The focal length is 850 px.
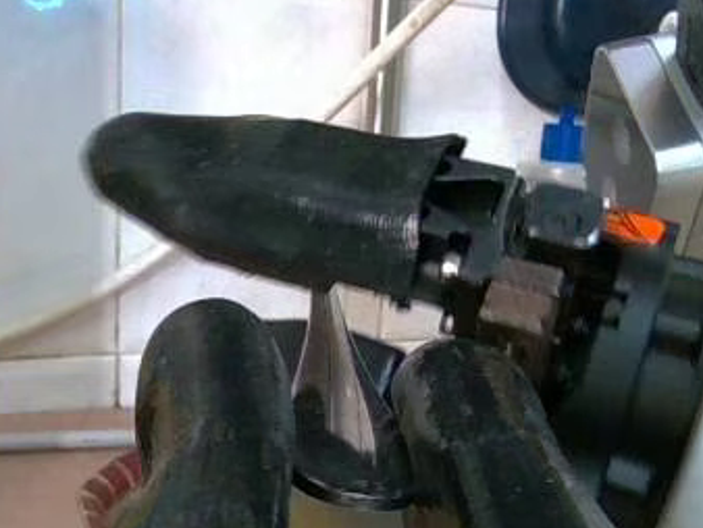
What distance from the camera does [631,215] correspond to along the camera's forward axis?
0.429 ft

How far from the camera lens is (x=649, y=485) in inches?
4.75

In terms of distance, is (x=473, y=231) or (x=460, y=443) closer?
(x=460, y=443)

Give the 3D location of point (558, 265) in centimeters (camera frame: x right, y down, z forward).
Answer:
(3.0, 0.0, 12.7)

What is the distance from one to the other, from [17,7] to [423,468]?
1.528 ft

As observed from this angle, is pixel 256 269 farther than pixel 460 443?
Yes

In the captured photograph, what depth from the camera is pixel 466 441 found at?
0.078 m

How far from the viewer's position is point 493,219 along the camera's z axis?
129mm

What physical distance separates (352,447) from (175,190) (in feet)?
0.188

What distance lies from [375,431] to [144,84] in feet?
1.472

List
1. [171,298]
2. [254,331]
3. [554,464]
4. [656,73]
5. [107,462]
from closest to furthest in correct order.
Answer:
[554,464], [254,331], [656,73], [107,462], [171,298]

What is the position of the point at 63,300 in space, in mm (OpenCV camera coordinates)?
(-177, 22, 500)

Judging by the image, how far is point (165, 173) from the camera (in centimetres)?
13.6

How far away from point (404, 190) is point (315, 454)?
0.047m

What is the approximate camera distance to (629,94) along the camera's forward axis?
0.157m

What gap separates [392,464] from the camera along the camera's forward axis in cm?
9.5

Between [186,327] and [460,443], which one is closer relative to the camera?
[460,443]

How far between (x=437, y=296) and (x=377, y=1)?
455mm

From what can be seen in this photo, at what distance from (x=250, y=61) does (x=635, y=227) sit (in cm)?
44.3

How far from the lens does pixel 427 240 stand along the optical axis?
13.1cm

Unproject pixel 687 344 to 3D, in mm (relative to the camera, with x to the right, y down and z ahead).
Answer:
(46, 11, 119)

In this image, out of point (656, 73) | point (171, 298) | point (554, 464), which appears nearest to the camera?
point (554, 464)

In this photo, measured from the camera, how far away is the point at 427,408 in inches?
3.48
